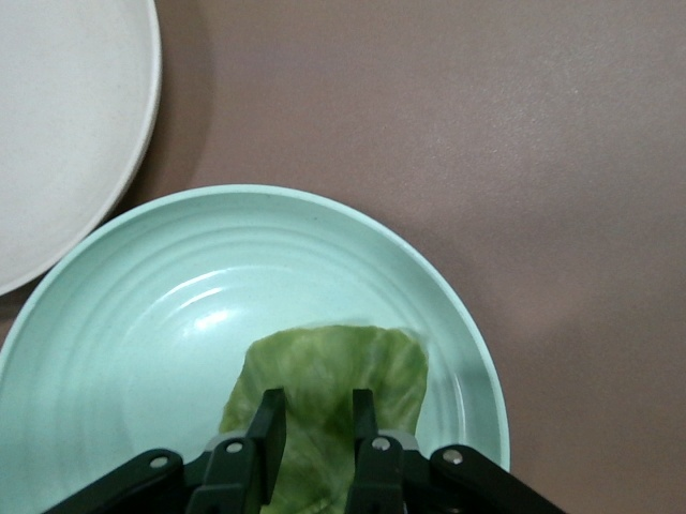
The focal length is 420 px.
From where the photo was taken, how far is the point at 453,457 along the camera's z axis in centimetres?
10.7

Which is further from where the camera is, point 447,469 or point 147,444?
point 147,444

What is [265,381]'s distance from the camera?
15.5 centimetres

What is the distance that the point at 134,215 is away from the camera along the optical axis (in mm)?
149

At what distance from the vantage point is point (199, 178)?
0.580 feet

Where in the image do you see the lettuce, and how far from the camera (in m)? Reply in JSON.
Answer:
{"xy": [333, 398], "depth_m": 0.151}

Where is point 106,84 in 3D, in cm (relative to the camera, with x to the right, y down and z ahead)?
(-10.0, -7.3, 17.2)

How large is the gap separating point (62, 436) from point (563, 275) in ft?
0.688

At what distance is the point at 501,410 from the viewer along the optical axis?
0.477 ft

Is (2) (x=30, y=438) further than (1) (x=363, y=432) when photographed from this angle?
Yes

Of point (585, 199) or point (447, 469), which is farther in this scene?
point (585, 199)

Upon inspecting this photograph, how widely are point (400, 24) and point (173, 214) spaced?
0.401 ft

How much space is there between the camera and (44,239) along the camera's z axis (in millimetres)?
165

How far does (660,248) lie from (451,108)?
0.103m

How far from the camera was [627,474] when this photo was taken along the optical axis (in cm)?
16.7

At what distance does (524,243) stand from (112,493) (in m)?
0.161

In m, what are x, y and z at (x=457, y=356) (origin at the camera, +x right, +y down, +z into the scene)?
(0.041, 0.036, 0.154)

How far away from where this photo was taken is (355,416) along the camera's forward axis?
13.8cm
